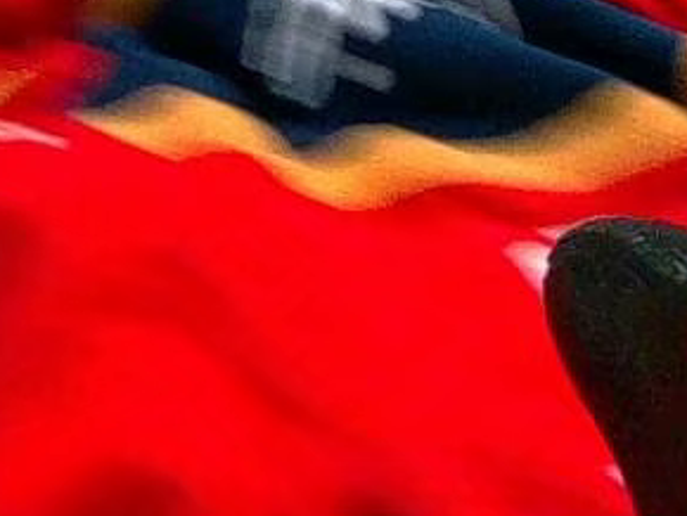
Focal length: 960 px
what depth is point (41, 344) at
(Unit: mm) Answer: Point (41, 344) sits about 143mm away.
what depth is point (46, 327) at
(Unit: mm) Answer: Point (46, 327) sits about 145mm away.
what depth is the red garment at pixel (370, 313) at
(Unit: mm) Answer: The red garment at pixel (370, 313) sits about 173mm away.
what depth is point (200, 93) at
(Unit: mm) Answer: Point (200, 93) sits about 219mm away.
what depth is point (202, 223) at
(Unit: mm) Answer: Point (202, 223) sits about 169mm away.
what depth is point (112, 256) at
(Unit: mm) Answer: Point (112, 256) sits about 154mm away.
